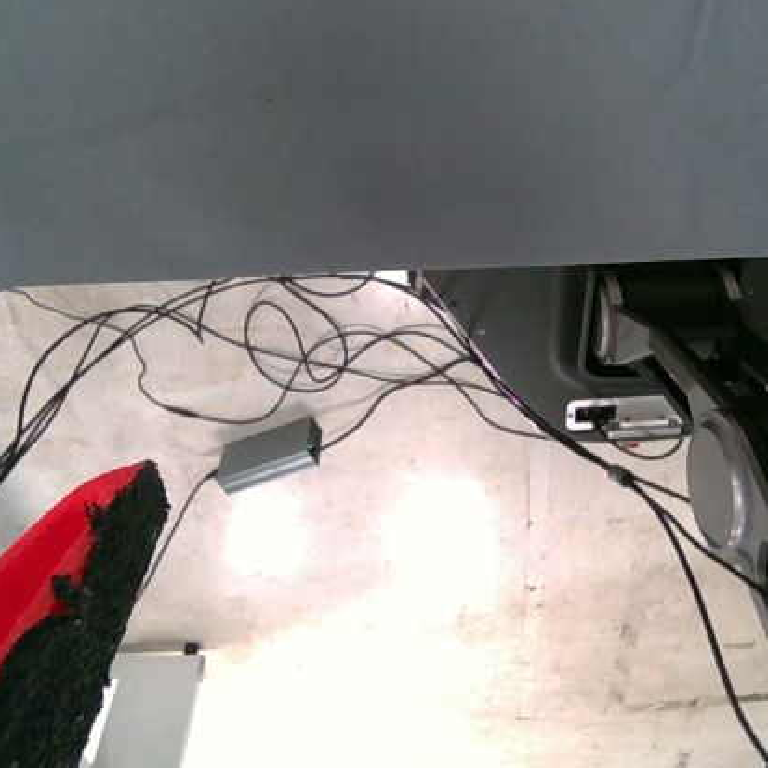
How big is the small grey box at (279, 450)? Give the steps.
True size ~ 22.4 cm
Edges: (217, 473), (320, 436)
Size in pixels = sqrt((320 - 217)**2 + (473 - 436)**2) = 109 px
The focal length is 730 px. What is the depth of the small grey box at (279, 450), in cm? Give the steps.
Depth = focal length * true size / size in pixels = 730 * 22.4 / 109 = 150.0 cm
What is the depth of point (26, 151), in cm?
22.0
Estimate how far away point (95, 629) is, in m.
0.078
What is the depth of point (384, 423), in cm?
148.2
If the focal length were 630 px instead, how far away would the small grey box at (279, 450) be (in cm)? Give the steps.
Depth = focal length * true size / size in pixels = 630 * 22.4 / 109 = 129.5 cm
